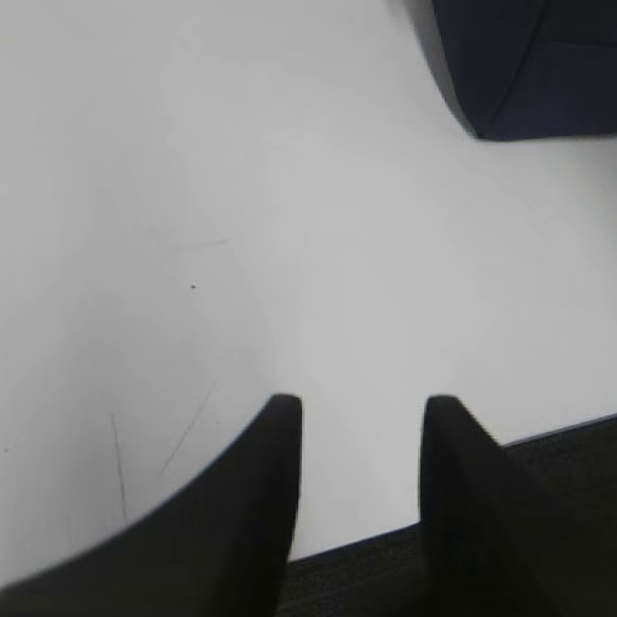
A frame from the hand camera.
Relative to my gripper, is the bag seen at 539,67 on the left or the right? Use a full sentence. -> The bag seen at 539,67 is positioned to the gripper's right.
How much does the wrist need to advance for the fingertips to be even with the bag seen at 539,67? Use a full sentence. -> Depth-wise, along the approach, the bag seen at 539,67 lies in front of the fingers by 29.7 cm.
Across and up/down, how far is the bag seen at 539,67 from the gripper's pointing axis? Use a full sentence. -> It's 10.4 cm to the right and 5.9 cm up in the gripper's frame.
